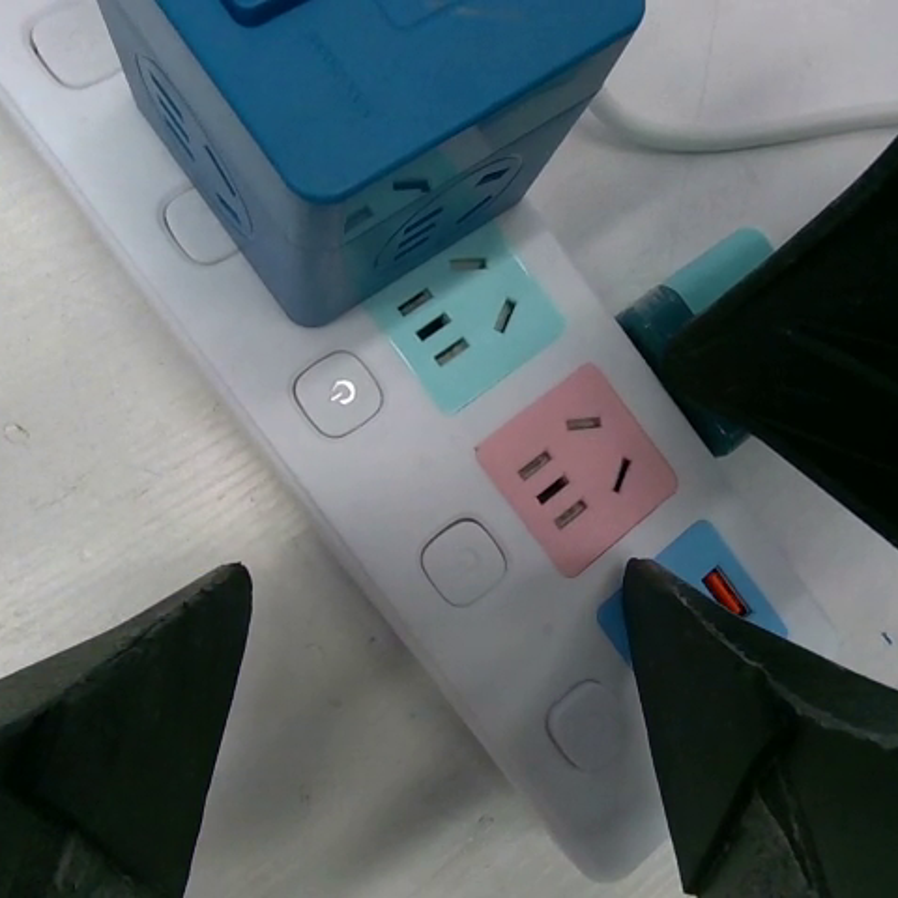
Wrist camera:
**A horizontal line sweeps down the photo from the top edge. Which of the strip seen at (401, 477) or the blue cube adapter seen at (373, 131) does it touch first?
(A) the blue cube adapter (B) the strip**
(A)

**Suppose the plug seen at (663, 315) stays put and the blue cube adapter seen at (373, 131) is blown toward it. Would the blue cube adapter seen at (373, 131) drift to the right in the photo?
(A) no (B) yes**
(B)

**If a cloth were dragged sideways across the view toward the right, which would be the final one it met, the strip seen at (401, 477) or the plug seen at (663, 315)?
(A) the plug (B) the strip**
(A)

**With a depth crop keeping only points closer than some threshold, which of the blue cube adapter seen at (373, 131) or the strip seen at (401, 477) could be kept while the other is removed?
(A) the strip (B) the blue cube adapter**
(B)

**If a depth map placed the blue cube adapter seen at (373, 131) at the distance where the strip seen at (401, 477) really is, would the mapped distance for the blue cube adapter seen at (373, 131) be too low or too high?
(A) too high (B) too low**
(A)

